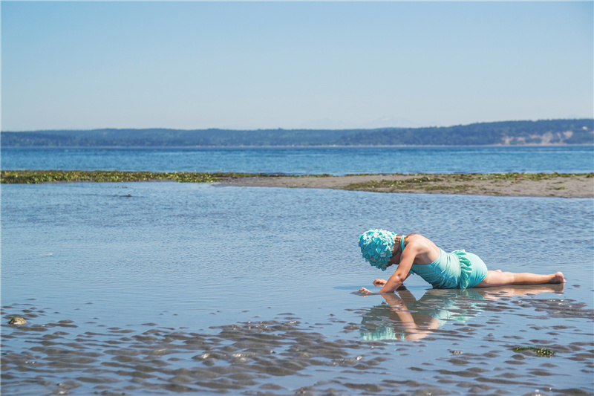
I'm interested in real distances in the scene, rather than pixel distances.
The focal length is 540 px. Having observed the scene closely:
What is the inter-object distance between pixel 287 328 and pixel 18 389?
9.12 feet

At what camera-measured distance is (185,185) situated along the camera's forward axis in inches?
1389

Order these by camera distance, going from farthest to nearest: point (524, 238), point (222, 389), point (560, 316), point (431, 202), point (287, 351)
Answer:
point (431, 202) > point (524, 238) > point (560, 316) > point (287, 351) > point (222, 389)

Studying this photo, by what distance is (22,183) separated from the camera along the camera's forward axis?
3678 centimetres

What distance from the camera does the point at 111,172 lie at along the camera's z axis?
46.3m

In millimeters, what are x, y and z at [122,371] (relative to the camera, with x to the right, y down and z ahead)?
(-1583, 1566, 4895)

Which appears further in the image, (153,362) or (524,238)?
(524,238)

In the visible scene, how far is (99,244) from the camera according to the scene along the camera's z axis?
12.6 meters

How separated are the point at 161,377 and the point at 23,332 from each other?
2357 mm

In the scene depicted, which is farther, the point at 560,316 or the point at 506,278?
the point at 506,278

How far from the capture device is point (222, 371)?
4895mm

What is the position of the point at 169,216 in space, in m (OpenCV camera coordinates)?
(-4.27, 0.62, 18.12)

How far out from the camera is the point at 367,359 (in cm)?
515

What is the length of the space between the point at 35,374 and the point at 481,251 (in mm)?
8861

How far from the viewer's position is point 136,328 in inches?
247

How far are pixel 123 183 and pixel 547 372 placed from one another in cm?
3685

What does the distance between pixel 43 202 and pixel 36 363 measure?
65.9 ft

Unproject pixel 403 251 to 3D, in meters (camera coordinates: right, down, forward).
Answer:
(1.54, 0.77, 7.80)

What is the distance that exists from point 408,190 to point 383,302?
21.0m

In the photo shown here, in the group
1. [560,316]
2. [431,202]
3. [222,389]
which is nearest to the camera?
[222,389]

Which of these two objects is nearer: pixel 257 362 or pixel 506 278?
pixel 257 362

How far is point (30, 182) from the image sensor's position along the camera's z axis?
37219 millimetres

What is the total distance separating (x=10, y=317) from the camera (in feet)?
22.1
